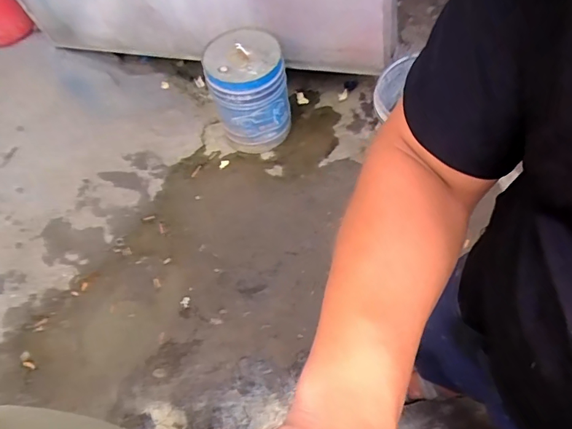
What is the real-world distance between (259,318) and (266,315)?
0.079 ft

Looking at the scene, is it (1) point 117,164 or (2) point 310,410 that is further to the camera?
(1) point 117,164

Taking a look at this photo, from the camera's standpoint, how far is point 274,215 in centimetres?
157.8

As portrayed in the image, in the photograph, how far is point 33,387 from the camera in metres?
1.394

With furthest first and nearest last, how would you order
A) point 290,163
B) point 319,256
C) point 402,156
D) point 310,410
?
point 290,163 → point 319,256 → point 402,156 → point 310,410

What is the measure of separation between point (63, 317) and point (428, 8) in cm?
207.1

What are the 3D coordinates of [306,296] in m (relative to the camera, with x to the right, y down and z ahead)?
(0.063, 0.254, 1.368)

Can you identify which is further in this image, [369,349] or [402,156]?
[402,156]

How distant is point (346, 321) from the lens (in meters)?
0.261

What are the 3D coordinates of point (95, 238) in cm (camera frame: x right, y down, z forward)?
(-69.9, 8.7, 166.3)

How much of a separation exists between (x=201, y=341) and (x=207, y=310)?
97 mm

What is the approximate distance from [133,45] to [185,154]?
1.842 feet

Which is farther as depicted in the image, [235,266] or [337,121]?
[337,121]

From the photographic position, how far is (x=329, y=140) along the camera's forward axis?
1.743 metres

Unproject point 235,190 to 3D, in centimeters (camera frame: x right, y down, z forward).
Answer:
(-19.0, -9.2, 169.5)

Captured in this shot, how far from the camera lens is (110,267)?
5.224 feet

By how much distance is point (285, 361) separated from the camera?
4.165 ft

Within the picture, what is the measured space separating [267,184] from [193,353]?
25.94 inches

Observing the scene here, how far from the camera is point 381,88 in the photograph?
1.350 metres

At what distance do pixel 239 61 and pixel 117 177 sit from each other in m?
0.674

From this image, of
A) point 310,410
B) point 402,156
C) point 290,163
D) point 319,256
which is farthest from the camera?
point 290,163

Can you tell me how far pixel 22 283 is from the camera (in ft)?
5.160

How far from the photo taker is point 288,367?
1261mm
